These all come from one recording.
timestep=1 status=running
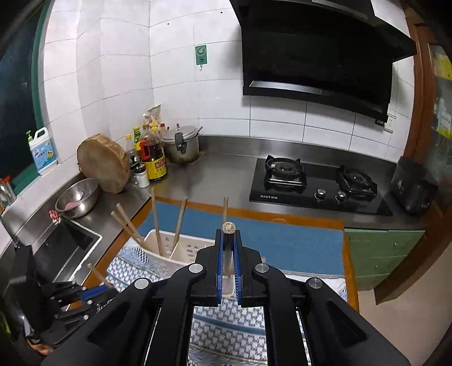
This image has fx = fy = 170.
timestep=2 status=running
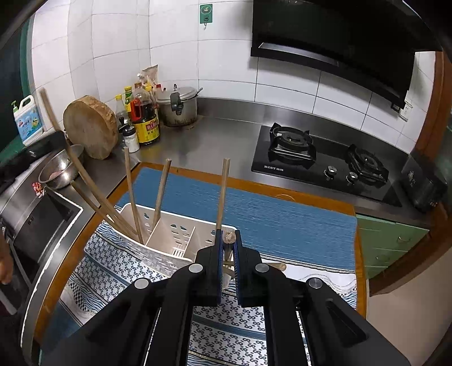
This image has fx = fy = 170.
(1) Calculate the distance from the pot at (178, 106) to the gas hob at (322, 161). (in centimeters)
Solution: 67.5 cm
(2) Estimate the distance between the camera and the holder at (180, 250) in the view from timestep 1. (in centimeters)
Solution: 36.8 cm
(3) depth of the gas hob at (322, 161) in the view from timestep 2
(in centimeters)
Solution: 68.0 cm
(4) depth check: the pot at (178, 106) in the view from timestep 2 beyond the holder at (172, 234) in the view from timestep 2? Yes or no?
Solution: yes
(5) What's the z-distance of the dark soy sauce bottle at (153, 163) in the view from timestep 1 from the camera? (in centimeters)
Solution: 79.8 cm
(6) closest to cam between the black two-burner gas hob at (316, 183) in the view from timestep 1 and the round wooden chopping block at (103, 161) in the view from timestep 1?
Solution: the round wooden chopping block
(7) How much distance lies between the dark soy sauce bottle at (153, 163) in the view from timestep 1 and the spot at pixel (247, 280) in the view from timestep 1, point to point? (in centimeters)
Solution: 83.0 cm
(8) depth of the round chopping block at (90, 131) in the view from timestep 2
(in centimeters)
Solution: 54.0 cm
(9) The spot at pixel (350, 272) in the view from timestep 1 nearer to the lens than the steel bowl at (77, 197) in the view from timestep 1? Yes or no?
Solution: yes
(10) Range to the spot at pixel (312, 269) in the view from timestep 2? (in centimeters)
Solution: 32.4 cm
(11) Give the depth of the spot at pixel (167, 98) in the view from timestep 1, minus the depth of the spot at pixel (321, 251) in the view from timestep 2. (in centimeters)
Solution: 64.3 cm
